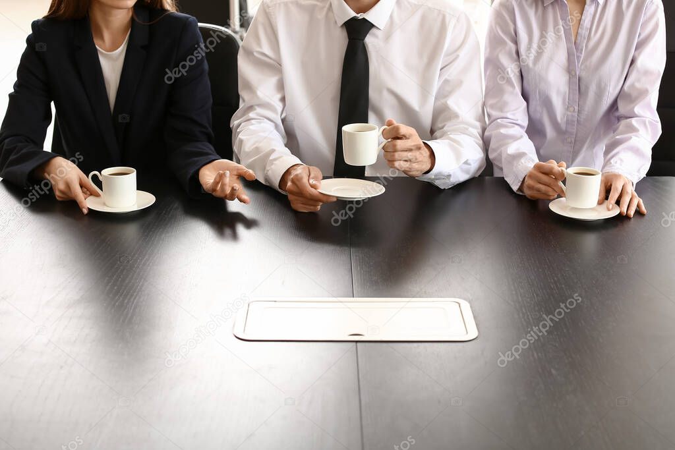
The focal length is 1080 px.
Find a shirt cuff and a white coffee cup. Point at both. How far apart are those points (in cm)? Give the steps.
Shirt cuff: pixel (439, 167), depth ~ 200.8 cm
White coffee cup: pixel (117, 186), depth ~ 186.1 cm
Offset across the image ~ 57.0 cm
Depth offset = 200.8 - 186.1 = 14.7 cm
Distance = sqrt(offset across the image**2 + depth offset**2) = sqrt(57.0**2 + 14.7**2) = 58.9 cm
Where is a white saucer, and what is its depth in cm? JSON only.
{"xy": [138, 205], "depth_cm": 188.7}
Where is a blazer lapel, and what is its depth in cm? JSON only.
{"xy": [94, 85], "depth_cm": 219.0}
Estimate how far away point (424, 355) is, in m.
1.483
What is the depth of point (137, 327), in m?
1.528
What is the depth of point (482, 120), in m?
2.237
